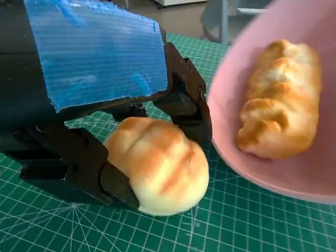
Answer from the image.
Tell me if the spot at (100, 136) is nearer to the camera than 4 inches.
[A] No
[B] Yes
=> A
Which of the spot at (216, 223) and the spot at (112, 128) is the camera farther from?
[A] the spot at (216, 223)
[B] the spot at (112, 128)
=> B
Camera-to-spot at (167, 118) range?
[A] 20.3 inches
[B] 30.9 inches
[C] 13.3 inches
[D] 8.7 inches
=> D
